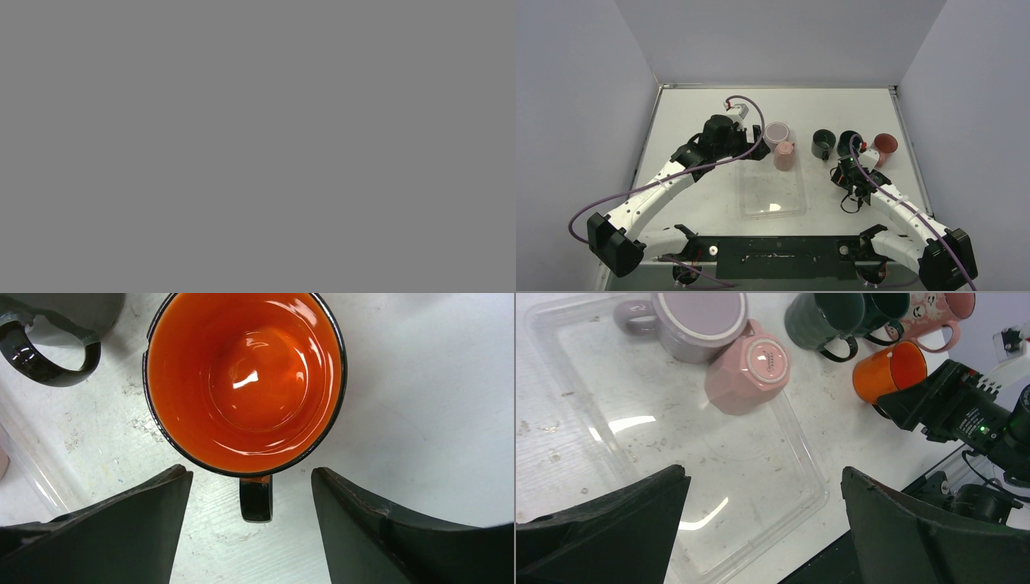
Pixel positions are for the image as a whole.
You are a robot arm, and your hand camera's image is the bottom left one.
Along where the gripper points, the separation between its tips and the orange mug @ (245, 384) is 2.6 inches.
